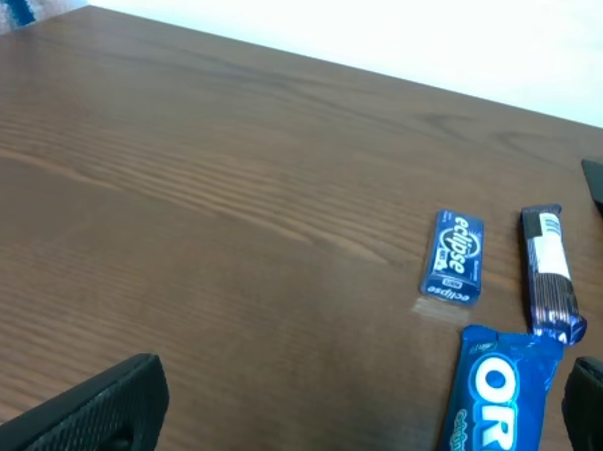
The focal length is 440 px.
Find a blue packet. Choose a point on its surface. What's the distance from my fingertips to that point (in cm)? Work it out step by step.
Where the fingertips would meet: at (358, 379), depth ≈ 9.5 cm
Blue packet: at (509, 360), depth ≈ 23.4 cm
Ahead = object depth − fingertip depth = 23.4 − 9.5 = 13.9 cm
Right of the fingertips ≈ 8.0 cm
Down from the fingertips ≈ 3.9 cm
Distance = √(ahead² + right² + down²) = √(13.9² + 8.0² + 3.9²) = 16.5 cm
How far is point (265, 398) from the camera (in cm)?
23.7
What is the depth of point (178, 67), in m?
0.514
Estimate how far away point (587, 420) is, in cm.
8.7
